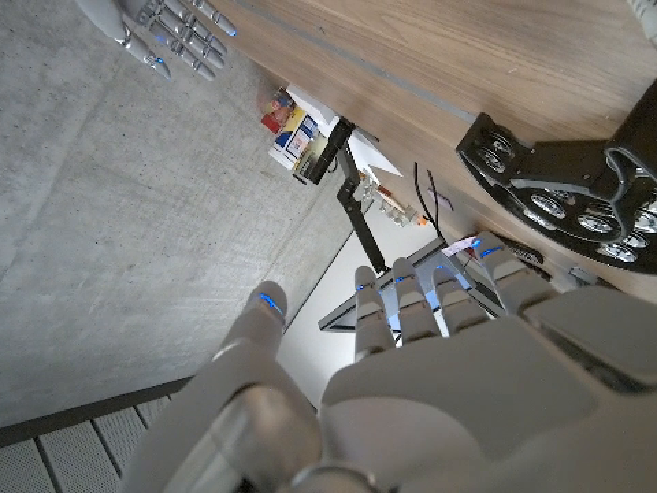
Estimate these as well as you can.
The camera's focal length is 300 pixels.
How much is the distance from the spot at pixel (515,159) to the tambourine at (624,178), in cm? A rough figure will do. approx. 14 centimetres
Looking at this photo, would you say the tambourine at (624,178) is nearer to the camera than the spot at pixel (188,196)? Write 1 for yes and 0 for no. 1
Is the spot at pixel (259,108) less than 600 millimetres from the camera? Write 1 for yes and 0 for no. 0
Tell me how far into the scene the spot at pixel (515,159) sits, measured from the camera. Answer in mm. approx. 346 millimetres
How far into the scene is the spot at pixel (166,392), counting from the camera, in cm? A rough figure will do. approx. 177 centimetres
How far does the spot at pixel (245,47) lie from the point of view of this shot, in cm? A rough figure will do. approx. 85 centimetres
